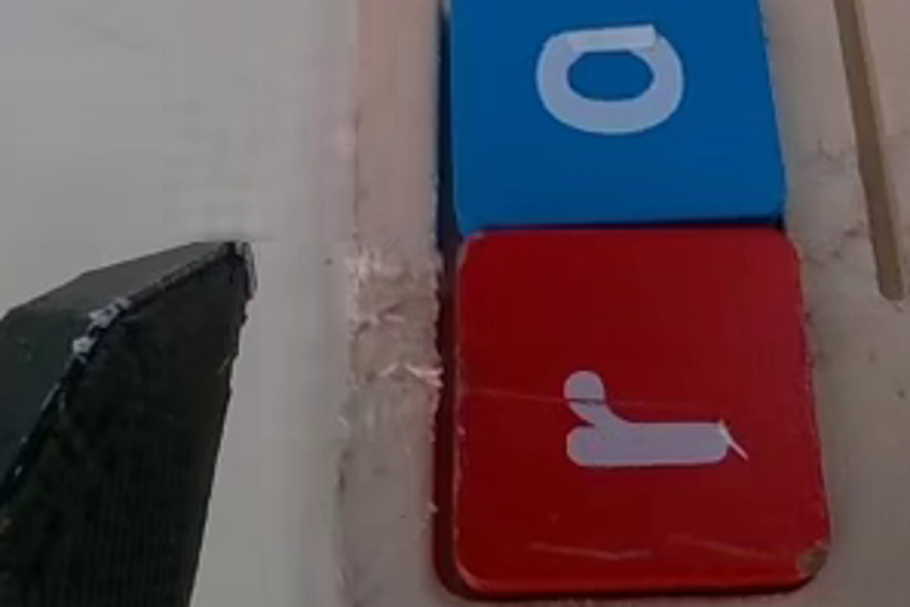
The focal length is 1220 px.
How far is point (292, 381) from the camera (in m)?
0.108
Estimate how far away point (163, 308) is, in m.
0.081
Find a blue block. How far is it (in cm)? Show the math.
Pixel: (611, 78)
Endpoints: (451, 93), (769, 82)
Apparent span = √((769 − 451)² + (93 − 82)²) = 318 px
Actual span ≈ 3.0 cm
Distance = focal length × actual span ÷ apparent span = 1220 × 3.0 ÷ 318 = 11.5 cm
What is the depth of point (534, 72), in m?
0.116
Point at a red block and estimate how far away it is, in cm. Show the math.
Pixel: (632, 390)
Endpoints: (634, 230), (641, 588)
Apparent span = √((641 − 634)² + (588 − 230)²) = 358 px
Actual span ≈ 3.0 cm
Distance = focal length × actual span ÷ apparent span = 1220 × 3.0 ÷ 358 = 10.2 cm
